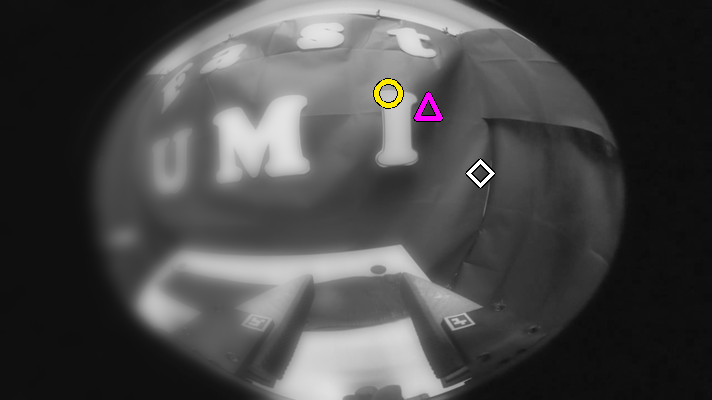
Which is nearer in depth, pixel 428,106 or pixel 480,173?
pixel 428,106

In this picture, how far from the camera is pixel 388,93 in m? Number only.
0.511

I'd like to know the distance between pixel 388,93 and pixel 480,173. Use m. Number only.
0.538

